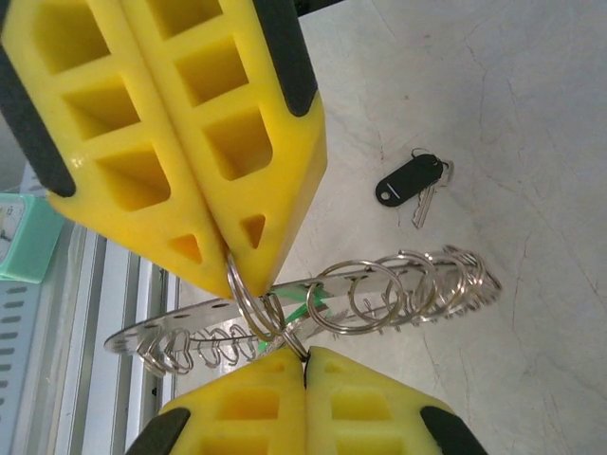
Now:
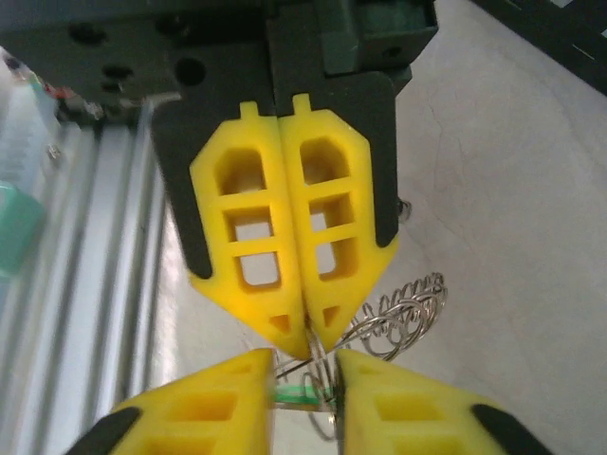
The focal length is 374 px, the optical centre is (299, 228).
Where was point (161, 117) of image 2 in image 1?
moved
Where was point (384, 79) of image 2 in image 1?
moved
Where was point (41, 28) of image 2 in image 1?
moved
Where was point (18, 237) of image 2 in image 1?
[44, 244]
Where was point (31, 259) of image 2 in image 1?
[60, 265]
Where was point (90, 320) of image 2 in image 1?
[116, 322]
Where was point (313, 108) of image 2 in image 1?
moved
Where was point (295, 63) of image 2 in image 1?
moved
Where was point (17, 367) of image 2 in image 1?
[53, 372]
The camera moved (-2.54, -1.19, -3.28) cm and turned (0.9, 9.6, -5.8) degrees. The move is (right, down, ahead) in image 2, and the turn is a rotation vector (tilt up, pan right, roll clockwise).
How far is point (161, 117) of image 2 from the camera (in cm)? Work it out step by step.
Same point in image 1: it moved, so can't triangulate
Depth by eye ≈ 7.5 cm
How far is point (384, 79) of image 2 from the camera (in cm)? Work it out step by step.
Same point in image 1: it moved, so can't triangulate
Depth by eye ≈ 7.8 cm
